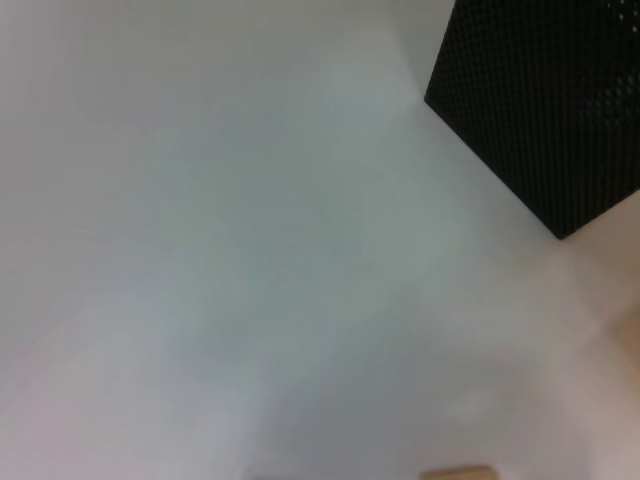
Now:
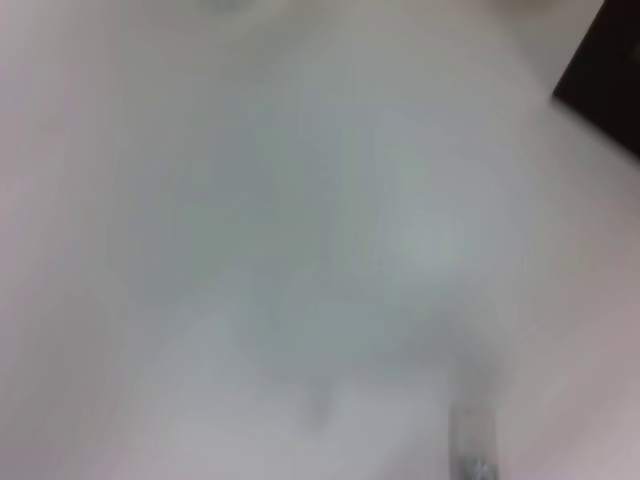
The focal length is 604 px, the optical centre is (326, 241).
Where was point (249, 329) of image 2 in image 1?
[11, 322]
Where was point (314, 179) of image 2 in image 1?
[134, 141]
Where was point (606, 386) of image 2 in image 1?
[449, 441]
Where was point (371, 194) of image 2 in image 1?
[203, 169]
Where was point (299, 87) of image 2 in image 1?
[137, 27]
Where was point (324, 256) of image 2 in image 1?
[128, 239]
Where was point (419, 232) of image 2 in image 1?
[254, 223]
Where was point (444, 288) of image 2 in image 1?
[272, 296]
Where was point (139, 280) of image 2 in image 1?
out of view
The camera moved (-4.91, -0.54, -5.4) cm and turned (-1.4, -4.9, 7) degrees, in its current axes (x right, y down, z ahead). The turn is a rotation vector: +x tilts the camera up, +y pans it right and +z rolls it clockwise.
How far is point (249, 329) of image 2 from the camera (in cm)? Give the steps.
Same point in image 1: (11, 322)
Lens distortion: small
Without the rotation = (11, 322) rotated by (1.4, 4.9, -7) degrees = (86, 337)
Shift in x = 86 − 249 = -163 px
Pixels from centre = 86 − 326 = -240 px
Depth = (focal length × move right − pixels from centre × move ahead) / shift = (604 × (-4.91) − (-240) × (-5.4)) / (-163) = (-2965.64 − 1296) / (-163) = -4261.64 / (-163) = 26.1 cm
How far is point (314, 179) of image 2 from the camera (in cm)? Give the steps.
Same point in image 1: (134, 141)
Lens distortion: small
Without the rotation = (134, 141) rotated by (1.4, 4.9, -7) degrees = (177, 149)
Shift in x = 177 − 314 = -137 px
Pixels from centre = 177 − 326 = -149 px
Depth = (focal length × move right − pixels from centre × move ahead) / shift = (604 × (-4.91) − (-149) × (-5.4)) / (-137) = (-2965.64 − 804.6) / (-137) = -3770.24 / (-137) = 27.5 cm
